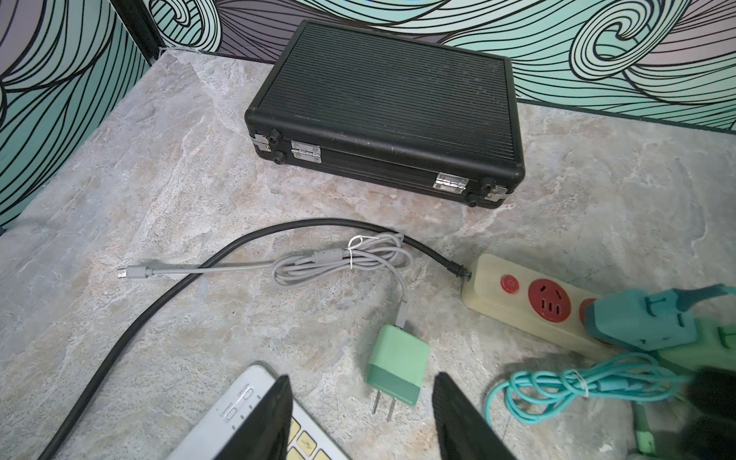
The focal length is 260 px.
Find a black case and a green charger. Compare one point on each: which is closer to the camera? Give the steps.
Black case: pixel (382, 107), depth ≈ 29.0 cm
Green charger: pixel (398, 364), depth ≈ 20.2 cm
Comparison: 20.2 < 29.0
Closer: green charger
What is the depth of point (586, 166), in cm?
36.0
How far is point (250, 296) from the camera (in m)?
0.250
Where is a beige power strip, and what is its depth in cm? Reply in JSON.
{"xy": [490, 287], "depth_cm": 23.7}
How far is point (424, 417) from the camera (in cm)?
21.3
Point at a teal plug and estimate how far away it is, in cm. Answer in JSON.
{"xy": [638, 318], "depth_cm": 18.2}
